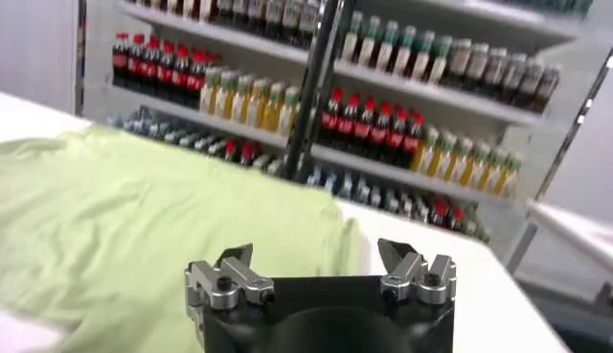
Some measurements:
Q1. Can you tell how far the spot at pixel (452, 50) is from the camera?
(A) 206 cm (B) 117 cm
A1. (B)

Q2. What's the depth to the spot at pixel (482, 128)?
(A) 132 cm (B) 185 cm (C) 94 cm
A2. (A)

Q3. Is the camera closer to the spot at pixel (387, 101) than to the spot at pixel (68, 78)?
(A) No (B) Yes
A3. (B)

